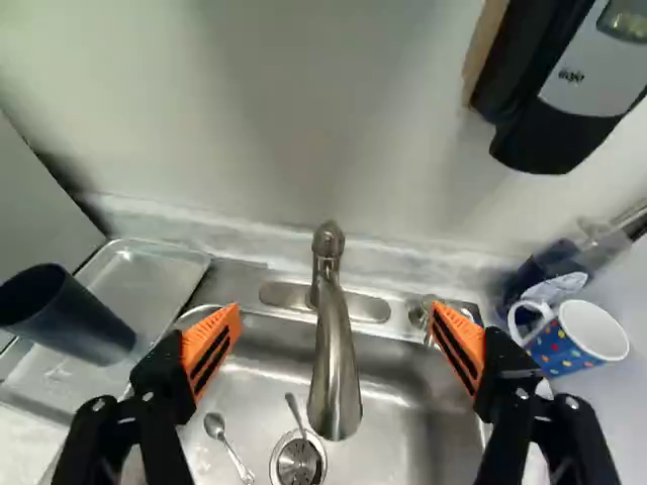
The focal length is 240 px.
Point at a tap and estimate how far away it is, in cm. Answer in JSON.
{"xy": [334, 369], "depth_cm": 21.7}
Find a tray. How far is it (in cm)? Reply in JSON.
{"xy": [161, 268], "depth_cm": 50.8}
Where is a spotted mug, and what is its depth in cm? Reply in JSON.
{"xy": [575, 344], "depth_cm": 30.6}
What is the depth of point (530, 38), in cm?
19.3
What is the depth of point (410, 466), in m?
0.472
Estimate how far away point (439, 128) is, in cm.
31.7
